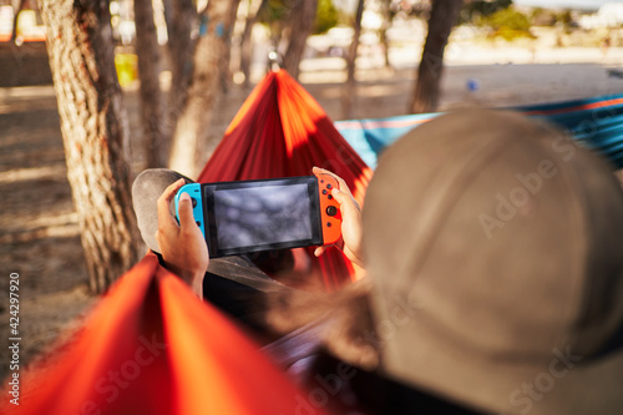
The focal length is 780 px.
check: width of the blue controller at 194,202 < 18 mm? (Y/N)

N.

Please, the length of the handheld game console at 266,213? Answer in a sentence.

I make the handheld game console at 266,213 about 241 mm.

How far does the red controller at 329,209 extend at its longest? Tell me briefly.

101 mm end to end.

the depth at the handheld game console at 266,213? Tell me briefly.

Looks like 1136 mm.

What's the distance from my viewpoint to the blue controller at 194,202? Answer in a sentence.

It's 1078 mm away.

